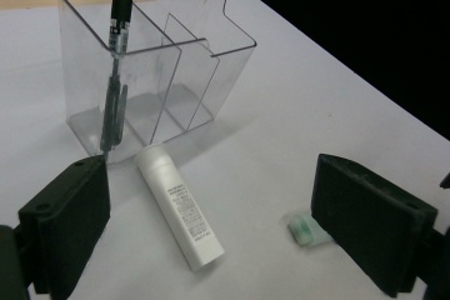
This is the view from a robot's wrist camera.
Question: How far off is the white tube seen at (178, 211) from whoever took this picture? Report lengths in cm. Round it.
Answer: Roughly 18 centimeters from the viewpoint.

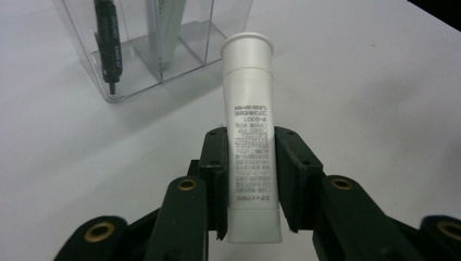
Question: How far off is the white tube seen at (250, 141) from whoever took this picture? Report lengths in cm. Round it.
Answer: Roughly 8 centimeters from the viewpoint.

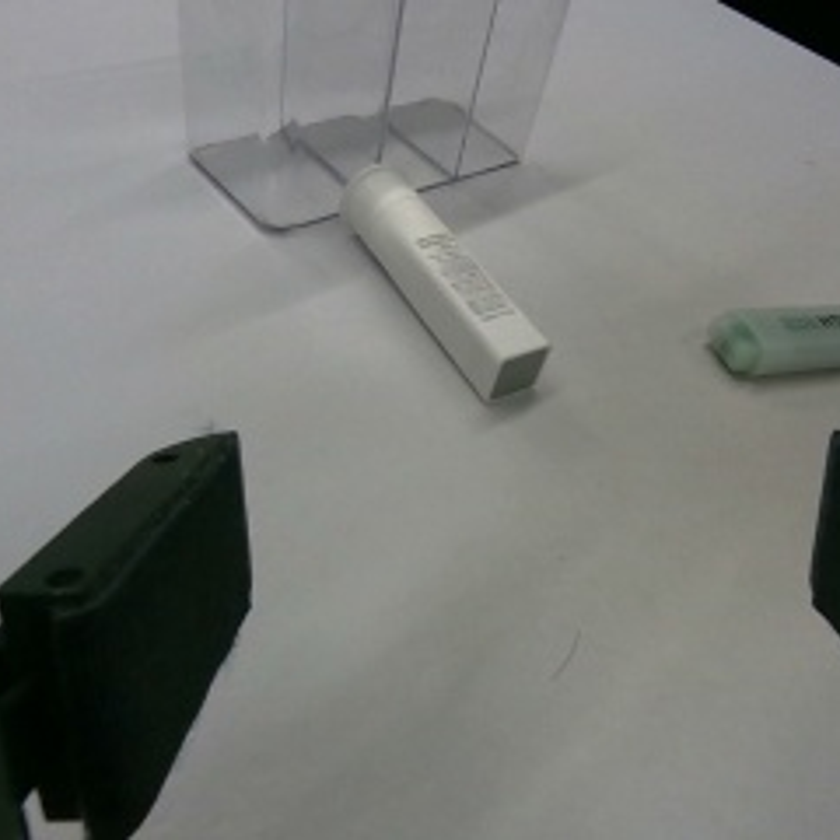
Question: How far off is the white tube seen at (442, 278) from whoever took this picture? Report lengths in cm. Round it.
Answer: Roughly 23 centimeters from the viewpoint.

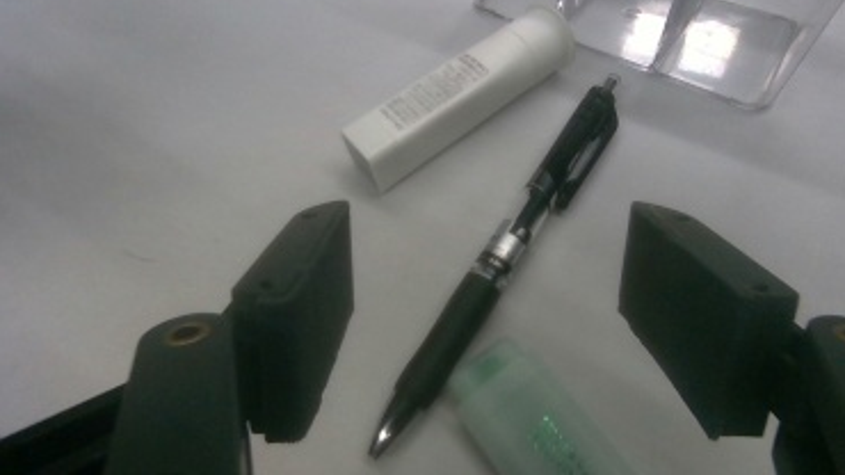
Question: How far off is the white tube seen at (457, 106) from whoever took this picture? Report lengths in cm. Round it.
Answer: Roughly 17 centimeters from the viewpoint.

